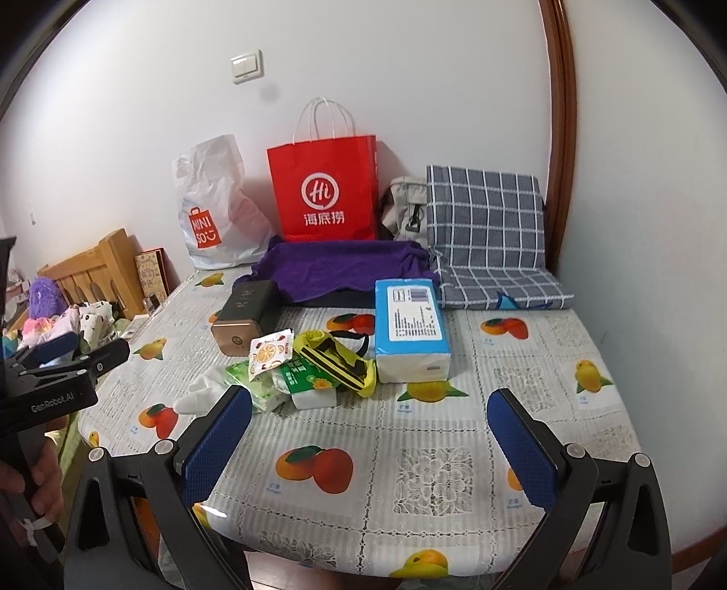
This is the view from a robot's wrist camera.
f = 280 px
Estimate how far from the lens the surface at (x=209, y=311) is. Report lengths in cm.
50.1 centimetres
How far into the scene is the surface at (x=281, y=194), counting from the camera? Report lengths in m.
0.584 metres
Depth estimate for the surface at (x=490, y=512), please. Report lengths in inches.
7.8 inches
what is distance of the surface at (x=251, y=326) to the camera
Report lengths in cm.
36.5 centimetres
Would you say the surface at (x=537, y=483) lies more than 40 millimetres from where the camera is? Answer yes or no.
Yes
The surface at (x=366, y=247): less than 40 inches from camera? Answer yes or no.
Yes
